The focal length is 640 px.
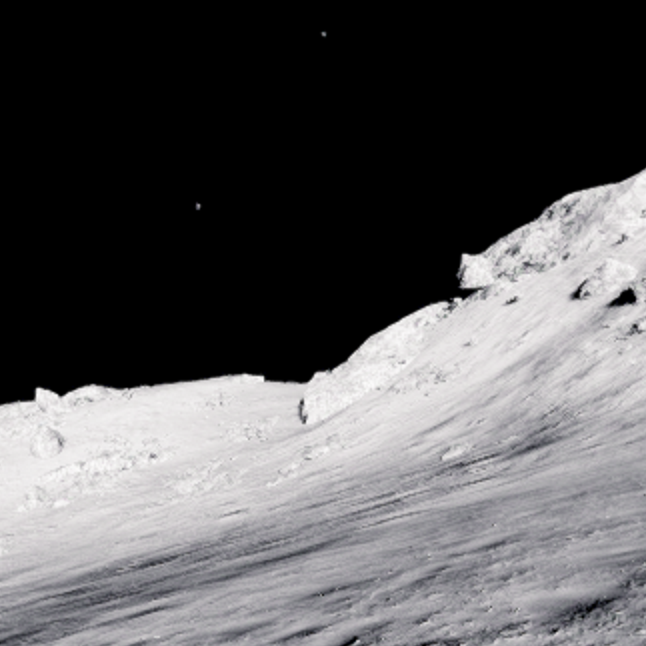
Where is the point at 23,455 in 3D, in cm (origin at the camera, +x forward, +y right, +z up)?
(5225, -2664, -1170)

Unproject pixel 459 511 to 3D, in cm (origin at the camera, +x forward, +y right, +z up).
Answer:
(1514, 308, -446)

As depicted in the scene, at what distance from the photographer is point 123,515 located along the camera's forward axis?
36.9 meters

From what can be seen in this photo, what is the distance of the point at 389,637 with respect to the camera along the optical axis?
19.6 ft

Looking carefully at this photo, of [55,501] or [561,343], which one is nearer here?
[561,343]

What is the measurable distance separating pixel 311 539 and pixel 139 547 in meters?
13.8

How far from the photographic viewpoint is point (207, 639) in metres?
7.79

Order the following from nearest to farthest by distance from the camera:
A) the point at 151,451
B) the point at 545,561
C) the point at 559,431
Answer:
the point at 545,561, the point at 559,431, the point at 151,451

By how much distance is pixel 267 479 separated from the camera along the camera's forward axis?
36831mm

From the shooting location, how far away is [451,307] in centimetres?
5782

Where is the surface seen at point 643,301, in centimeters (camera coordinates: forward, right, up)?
(3630, 1553, 57)

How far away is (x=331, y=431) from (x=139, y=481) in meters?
14.1

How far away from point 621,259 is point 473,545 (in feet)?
127

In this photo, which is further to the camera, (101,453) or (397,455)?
(101,453)

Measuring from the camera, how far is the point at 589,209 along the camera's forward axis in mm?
53521

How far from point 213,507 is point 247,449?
12569 mm

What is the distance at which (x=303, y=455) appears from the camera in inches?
1567

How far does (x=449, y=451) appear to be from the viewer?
29354mm

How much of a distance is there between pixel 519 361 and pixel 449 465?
14.7 m

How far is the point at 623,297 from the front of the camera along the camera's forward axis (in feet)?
127

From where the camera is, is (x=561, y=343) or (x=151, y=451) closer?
(x=561, y=343)

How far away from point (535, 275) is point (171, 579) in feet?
143

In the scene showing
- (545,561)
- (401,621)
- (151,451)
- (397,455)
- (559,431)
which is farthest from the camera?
(151,451)
